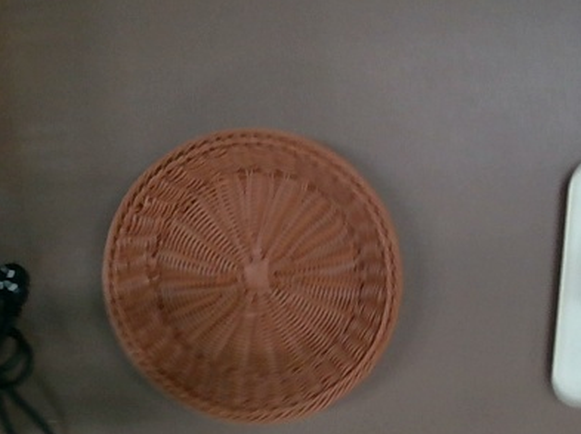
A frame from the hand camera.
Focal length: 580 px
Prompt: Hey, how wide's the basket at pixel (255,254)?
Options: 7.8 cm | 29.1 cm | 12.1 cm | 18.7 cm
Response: 29.1 cm

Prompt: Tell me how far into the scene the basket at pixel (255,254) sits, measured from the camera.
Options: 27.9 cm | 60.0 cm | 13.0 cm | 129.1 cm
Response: 60.0 cm

